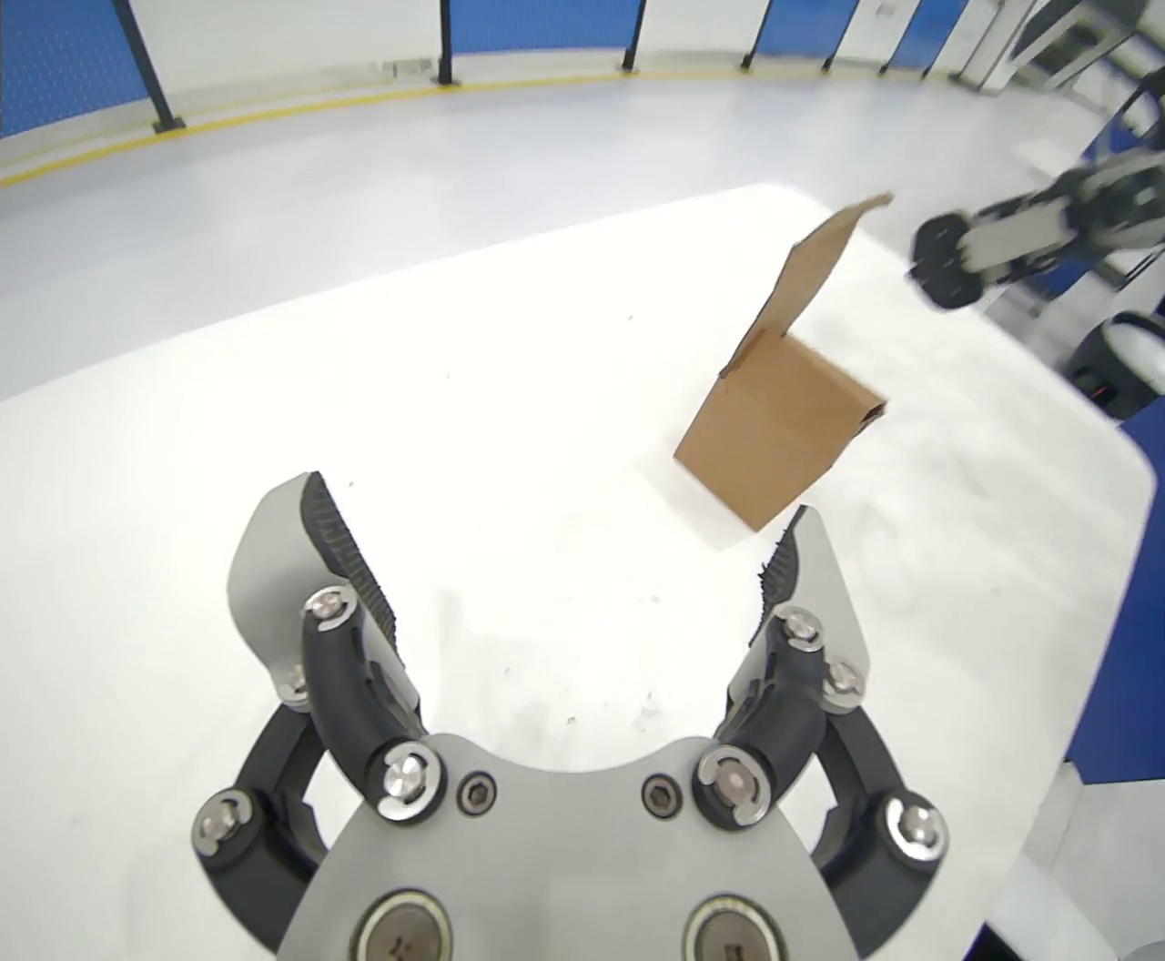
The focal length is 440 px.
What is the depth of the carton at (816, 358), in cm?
22.9
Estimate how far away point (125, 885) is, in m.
0.16
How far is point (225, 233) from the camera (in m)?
1.32
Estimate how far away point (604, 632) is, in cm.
24.7
